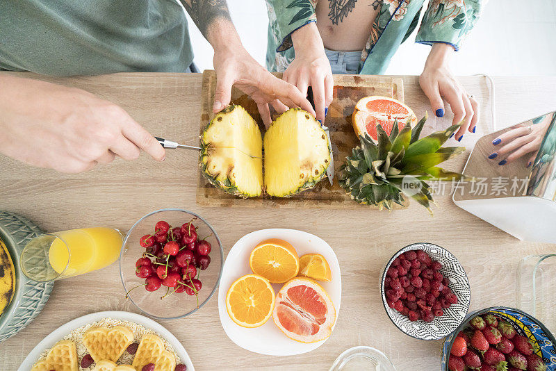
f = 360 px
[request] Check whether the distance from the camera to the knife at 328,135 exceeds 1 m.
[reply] Nope.
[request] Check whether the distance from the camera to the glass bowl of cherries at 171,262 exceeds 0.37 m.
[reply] Yep.
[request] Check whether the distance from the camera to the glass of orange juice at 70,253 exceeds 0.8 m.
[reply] Nope.
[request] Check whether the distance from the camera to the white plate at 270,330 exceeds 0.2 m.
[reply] Yep.
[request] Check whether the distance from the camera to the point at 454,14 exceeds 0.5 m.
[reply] Yep.
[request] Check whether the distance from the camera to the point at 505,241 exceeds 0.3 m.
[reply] Yep.
